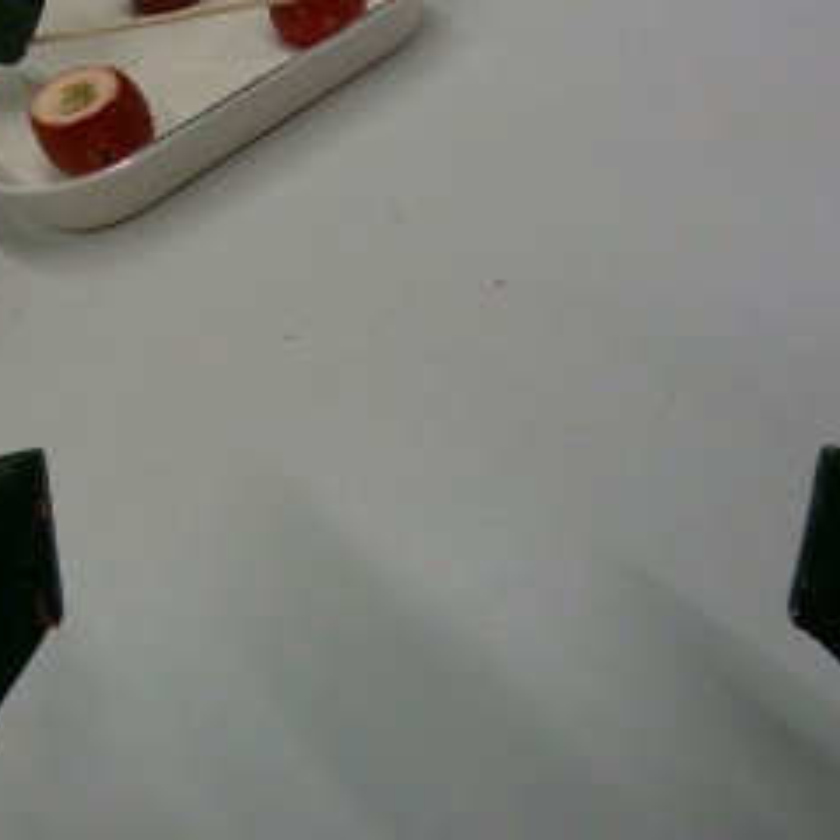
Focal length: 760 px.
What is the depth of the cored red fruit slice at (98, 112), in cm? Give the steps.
Actual size ≈ 2.9 cm
Endpoints: (39, 143), (142, 91)
Size in pixels = √((142 − 39)² + (143 − 91)²) = 115 px
Depth = focal length × actual size ÷ size in pixels = 760 × 2.9 ÷ 115 = 19.2 cm
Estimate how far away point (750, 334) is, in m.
0.15
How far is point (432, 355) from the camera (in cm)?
15.5
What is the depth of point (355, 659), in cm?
12.1
